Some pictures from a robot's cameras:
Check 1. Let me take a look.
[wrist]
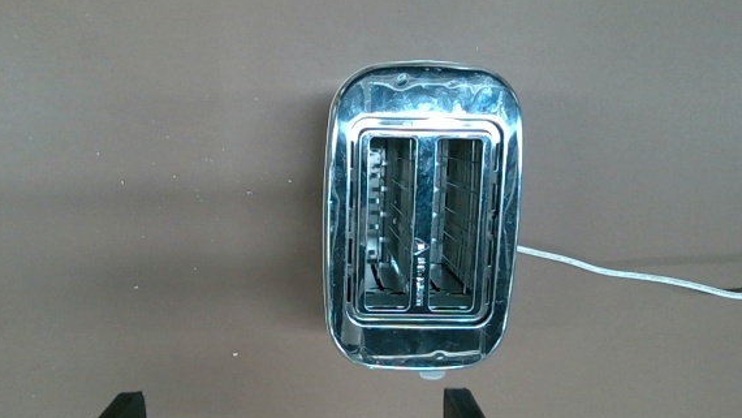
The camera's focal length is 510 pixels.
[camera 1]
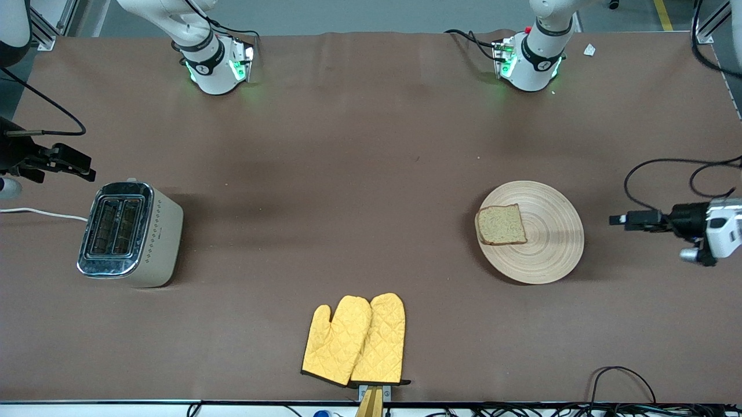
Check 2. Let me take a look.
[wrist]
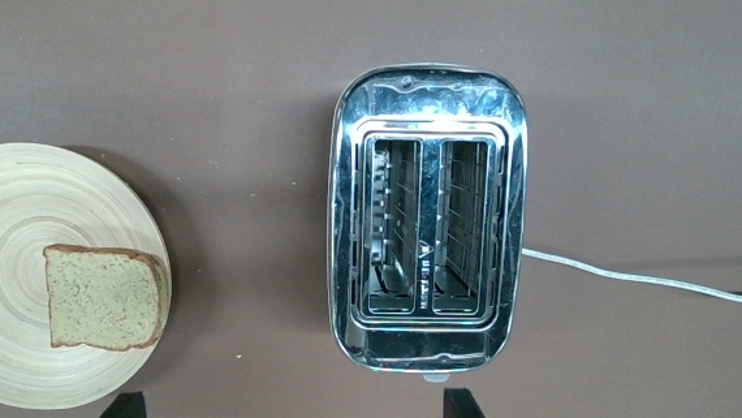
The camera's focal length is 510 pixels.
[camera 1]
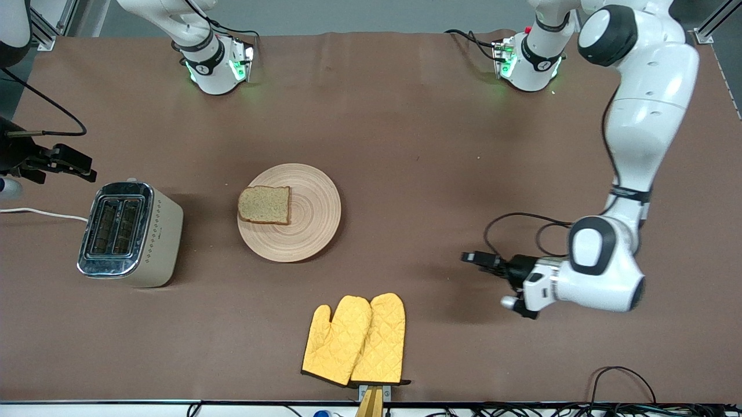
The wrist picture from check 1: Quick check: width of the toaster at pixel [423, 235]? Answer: 15.5 centimeters
